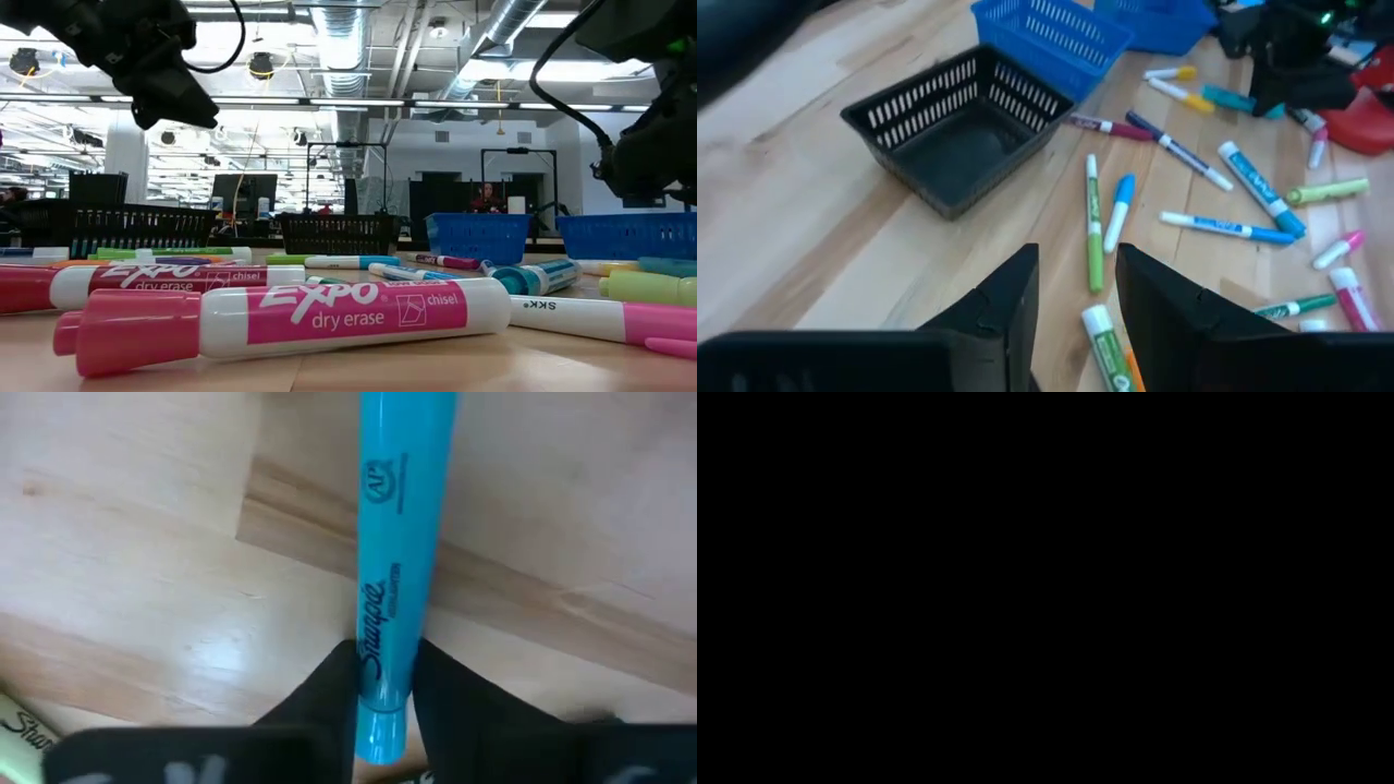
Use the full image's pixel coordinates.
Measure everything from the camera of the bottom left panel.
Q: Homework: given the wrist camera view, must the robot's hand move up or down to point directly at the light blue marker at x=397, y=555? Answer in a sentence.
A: In this camera frame, the fingers aim at the light blue marker at x=397, y=555 once they move up.
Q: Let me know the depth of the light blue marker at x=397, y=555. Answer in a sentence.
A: From where the picture was taken, the light blue marker at x=397, y=555 is about 7.6 centimetres away.
